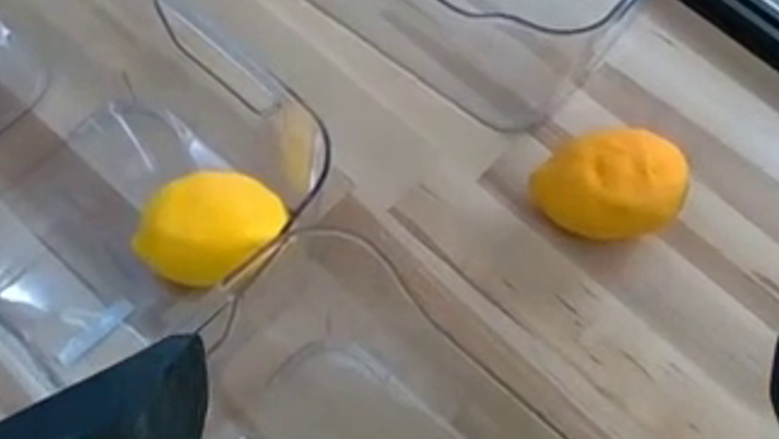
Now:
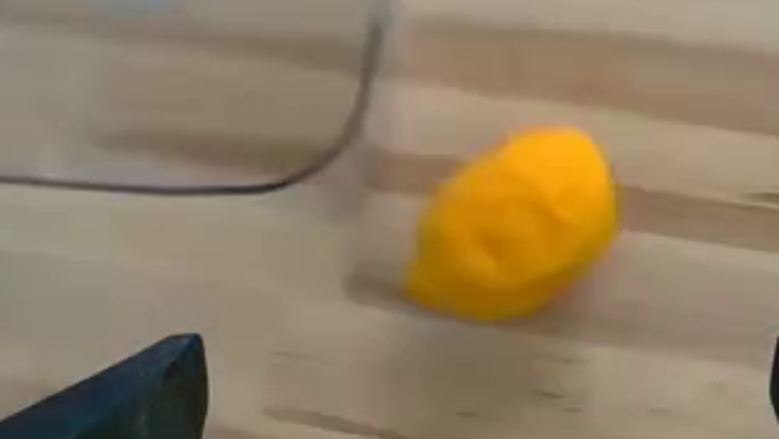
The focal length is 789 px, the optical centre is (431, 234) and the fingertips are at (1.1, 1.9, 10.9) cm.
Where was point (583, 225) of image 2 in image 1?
[658, 190]
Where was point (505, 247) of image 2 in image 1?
[610, 174]
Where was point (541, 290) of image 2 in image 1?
[612, 215]
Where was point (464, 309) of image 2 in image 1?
[555, 207]
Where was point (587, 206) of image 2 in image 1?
[667, 182]
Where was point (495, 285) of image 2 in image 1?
[589, 193]
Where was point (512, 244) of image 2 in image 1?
[615, 174]
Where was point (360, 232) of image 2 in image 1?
[511, 146]
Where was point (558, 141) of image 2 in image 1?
[665, 146]
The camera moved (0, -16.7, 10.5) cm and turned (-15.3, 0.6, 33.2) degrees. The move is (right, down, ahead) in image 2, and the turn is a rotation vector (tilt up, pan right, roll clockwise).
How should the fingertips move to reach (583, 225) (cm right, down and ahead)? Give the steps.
Same point in image 1: (658, 190)
Lens distortion: small
Without the rotation = (658, 190) rotated by (15.3, -0.6, -33.2) degrees = (538, -144)
Parallax in y = -144 - 225 = -369 px
Pixels from centre = -144 - 234 = -378 px
Depth = (focal length * move down - pixels from centre * move ahead) / parallax = (789 * (-16.7) - (-378) * 10.5) / (-369) = (-13176.3 - (-3969)) / (-369) = -9207.3 / (-369) = 25.0 cm
Right of the camera = (x - centre x) * depth / focal length = (583 - 431) * 25.0 / 789 = 4.8 cm
Down from the camera = (y - centre y) * depth / focal length = (225 - 234) * 25.0 / 789 = -0.3 cm
From the fingertips = (right, down, depth) - fingertips = (4.8, -0.3, 25.0) - (1.1, 1.9, 10.9) = (3.7, -2.2, 14.1) cm
Between the fingers? no
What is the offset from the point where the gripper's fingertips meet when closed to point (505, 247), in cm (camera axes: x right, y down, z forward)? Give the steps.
Same point in image 1: (610, 174)
Lens distortion: small
Without the rotation = (610, 174) rotated by (15.3, -0.6, -33.2) degrees = (486, -131)
Parallax in y = -131 - 247 = -378 px
Pixels from centre = -131 - 234 = -365 px
Depth = (focal length * move down - pixels from centre * move ahead) / parallax = (789 * (-16.7) - (-365) * 10.5) / (-378) = (-13176.3 - (-3832.5)) / (-378) = -9343.8 / (-378) = 24.7 cm
Right of the camera = (x - centre x) * depth / focal length = (505 - 431) * 24.7 / 789 = 2.3 cm
Down from the camera = (y - centre y) * depth / focal length = (247 - 234) * 24.7 / 789 = 0.4 cm
From the fingertips = (right, down, depth) - fingertips = (2.3, 0.4, 24.7) - (1.1, 1.9, 10.9) = (1.2, -1.5, 13.8) cm
Between the fingers? no
